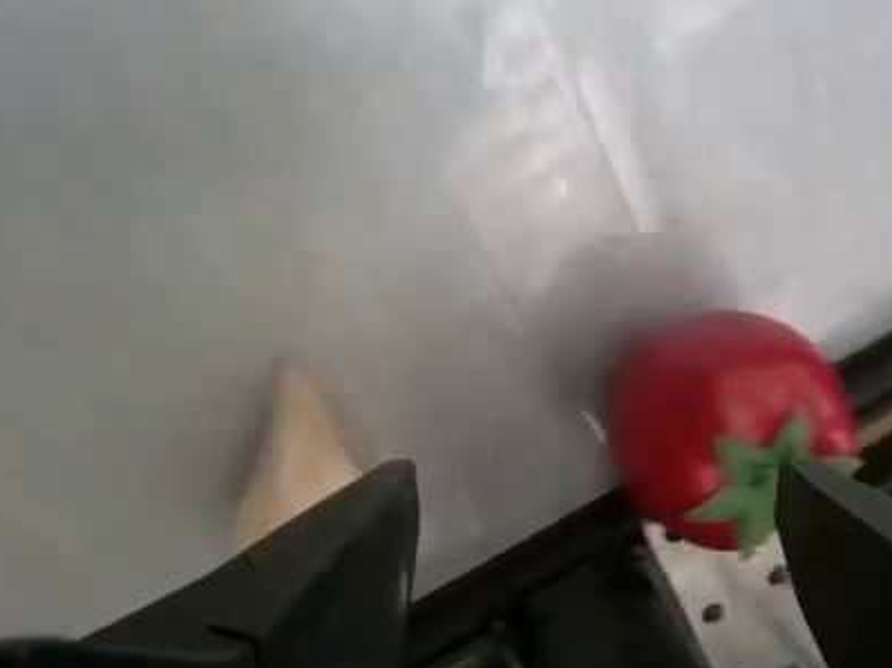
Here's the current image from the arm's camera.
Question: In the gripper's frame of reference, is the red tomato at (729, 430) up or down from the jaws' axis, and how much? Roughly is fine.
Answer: 3 cm down

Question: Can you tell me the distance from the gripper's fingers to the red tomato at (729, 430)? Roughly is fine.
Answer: around 10 cm

